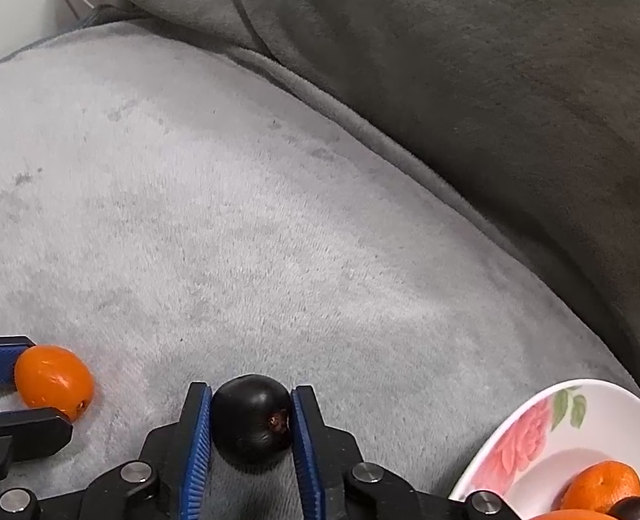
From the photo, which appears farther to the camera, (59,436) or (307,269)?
(307,269)

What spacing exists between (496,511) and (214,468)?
8.7 cm

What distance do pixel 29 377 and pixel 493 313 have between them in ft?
0.624

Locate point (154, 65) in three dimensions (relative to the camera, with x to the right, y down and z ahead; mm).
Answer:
(-113, -146, 248)

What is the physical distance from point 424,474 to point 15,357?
0.489ft

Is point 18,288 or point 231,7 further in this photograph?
point 231,7

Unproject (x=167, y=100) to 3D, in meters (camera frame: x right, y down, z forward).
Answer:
(-0.091, -0.102, 0.223)

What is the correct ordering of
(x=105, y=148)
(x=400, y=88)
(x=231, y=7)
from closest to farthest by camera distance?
(x=105, y=148)
(x=400, y=88)
(x=231, y=7)

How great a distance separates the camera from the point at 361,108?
0.242 metres

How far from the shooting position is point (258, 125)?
220 mm

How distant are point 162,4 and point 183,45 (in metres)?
0.042

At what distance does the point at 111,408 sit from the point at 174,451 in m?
0.052

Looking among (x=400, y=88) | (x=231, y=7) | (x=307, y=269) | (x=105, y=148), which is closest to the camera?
(x=307, y=269)

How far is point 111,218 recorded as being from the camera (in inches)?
6.35

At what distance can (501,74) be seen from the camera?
0.524ft

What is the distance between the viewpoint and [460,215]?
0.697 ft

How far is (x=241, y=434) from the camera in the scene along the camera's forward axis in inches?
4.09

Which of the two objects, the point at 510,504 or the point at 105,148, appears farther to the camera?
the point at 105,148

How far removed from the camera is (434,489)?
0.400ft

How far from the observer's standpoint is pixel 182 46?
0.893ft

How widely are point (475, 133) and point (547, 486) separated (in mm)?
165

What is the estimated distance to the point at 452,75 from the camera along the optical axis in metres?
0.179

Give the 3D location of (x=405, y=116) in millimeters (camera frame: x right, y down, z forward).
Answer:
(52, -84, 220)
